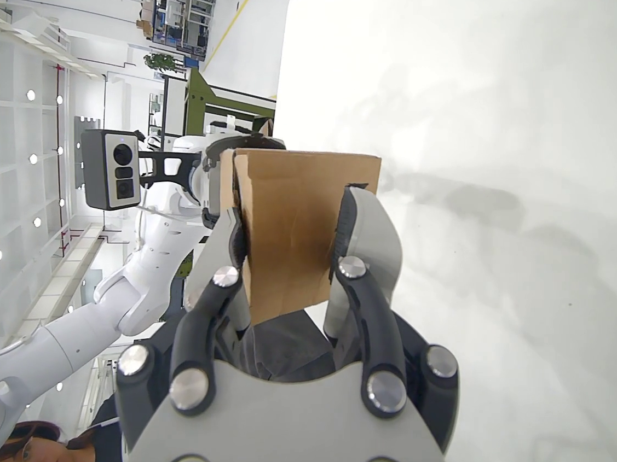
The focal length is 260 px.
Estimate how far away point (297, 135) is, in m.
0.497
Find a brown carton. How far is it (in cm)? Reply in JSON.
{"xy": [287, 195], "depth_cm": 11.6}
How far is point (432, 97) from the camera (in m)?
0.248
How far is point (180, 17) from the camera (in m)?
3.250
